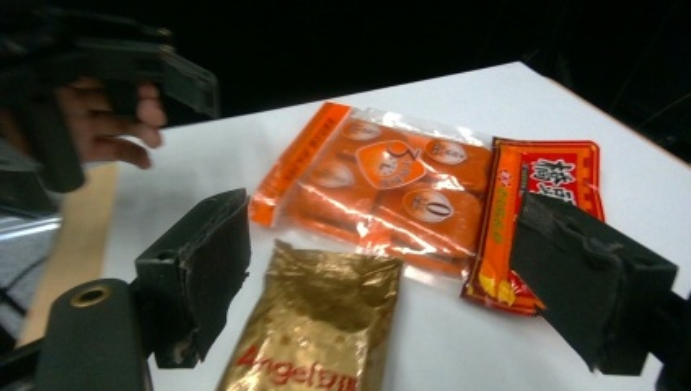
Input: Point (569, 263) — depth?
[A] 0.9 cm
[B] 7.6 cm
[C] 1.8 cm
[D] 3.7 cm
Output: B
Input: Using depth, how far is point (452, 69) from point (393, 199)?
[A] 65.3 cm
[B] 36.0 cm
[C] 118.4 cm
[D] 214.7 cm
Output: C
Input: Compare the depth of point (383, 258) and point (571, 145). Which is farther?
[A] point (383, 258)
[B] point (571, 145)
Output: B
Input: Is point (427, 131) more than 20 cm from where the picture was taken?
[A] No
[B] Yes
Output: B
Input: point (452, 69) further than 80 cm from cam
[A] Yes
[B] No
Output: A
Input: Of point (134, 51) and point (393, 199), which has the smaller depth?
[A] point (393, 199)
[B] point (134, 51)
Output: B
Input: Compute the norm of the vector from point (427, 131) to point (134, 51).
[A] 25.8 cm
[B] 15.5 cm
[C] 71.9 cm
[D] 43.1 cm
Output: A
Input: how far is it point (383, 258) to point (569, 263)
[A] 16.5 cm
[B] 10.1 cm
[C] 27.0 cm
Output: A
